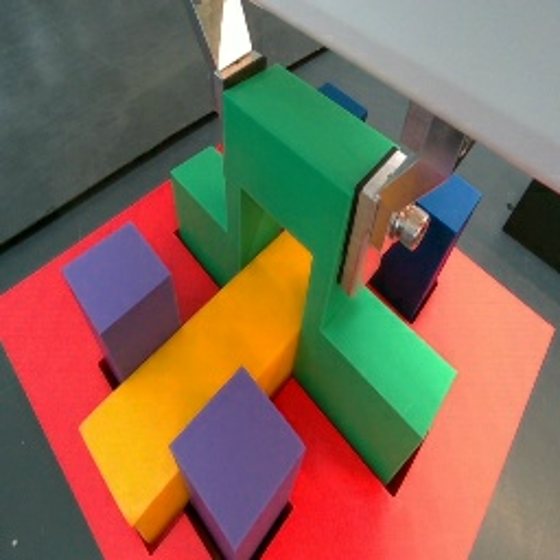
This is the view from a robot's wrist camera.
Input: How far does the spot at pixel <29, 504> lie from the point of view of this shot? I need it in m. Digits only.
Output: 0.186
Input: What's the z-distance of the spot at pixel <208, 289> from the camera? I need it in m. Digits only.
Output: 0.196
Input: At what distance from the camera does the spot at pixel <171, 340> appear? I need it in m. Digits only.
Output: 0.147
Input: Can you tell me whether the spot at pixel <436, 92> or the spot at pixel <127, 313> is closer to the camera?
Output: spot at pixel <436, 92>
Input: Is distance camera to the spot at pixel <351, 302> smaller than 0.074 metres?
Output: No.
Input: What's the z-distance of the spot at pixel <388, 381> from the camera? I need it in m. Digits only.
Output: 0.135
